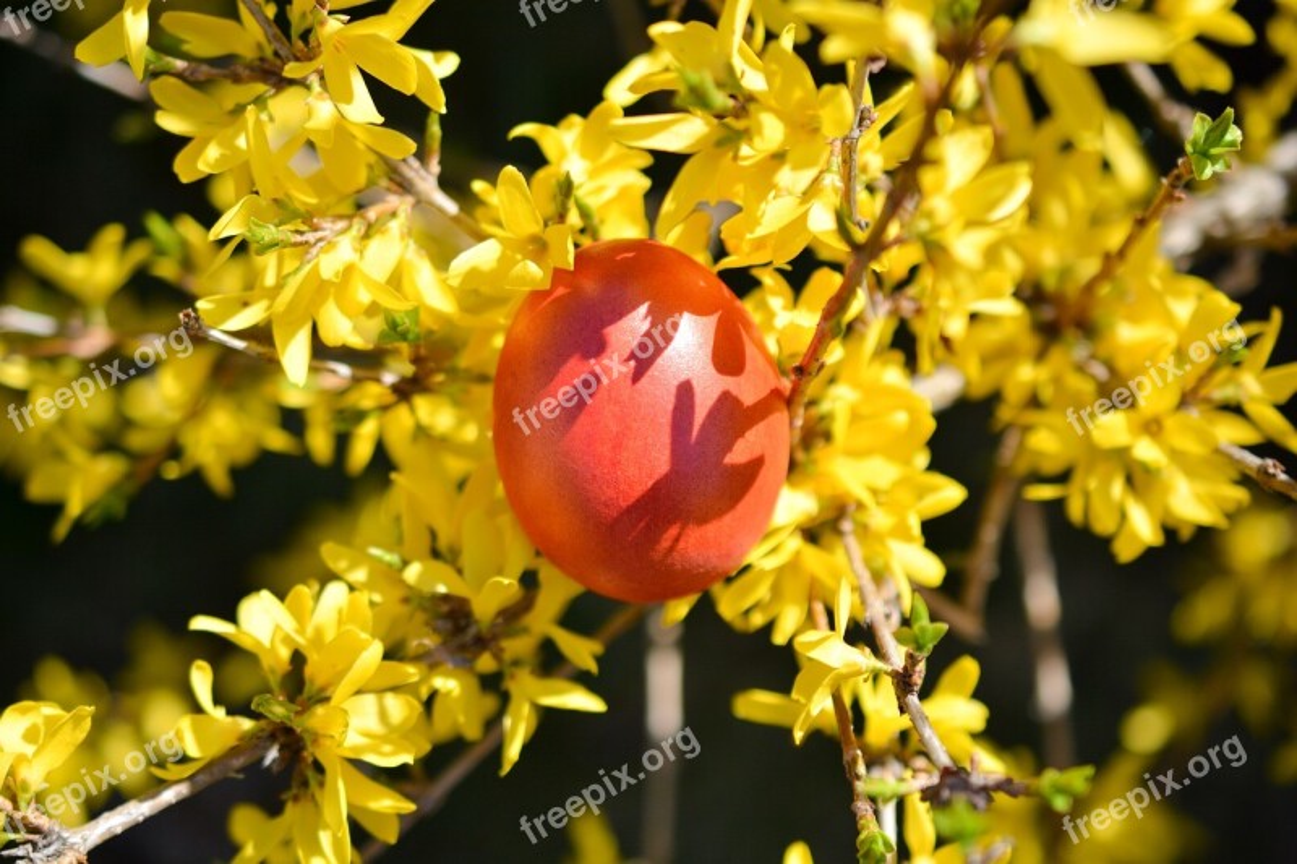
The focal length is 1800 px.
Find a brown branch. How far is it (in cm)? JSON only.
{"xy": [869, 242], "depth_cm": 25.5}
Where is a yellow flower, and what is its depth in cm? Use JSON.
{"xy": [590, 172], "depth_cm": 29.7}
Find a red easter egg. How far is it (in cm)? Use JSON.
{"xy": [641, 422], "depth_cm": 27.7}
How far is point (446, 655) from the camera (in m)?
0.303
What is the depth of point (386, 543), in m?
0.314
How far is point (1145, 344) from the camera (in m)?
0.328
